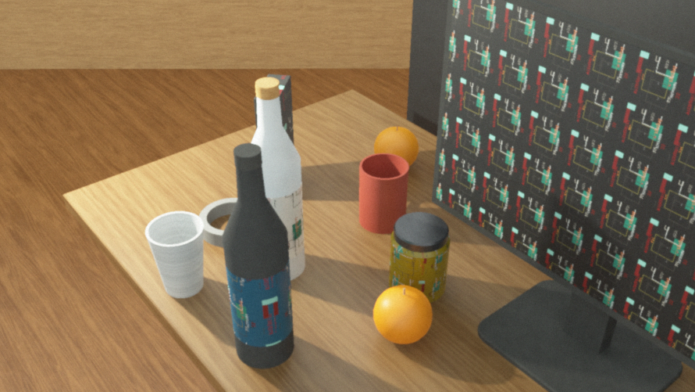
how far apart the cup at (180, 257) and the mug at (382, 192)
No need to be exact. 32 centimeters
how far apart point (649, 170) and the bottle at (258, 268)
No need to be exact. 44 centimeters
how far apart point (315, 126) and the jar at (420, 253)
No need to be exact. 54 centimeters
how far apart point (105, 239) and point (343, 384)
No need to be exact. 47 centimeters
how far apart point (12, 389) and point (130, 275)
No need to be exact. 127 centimeters
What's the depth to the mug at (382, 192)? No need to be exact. 110 centimeters
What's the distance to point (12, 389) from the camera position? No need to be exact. 206 centimeters
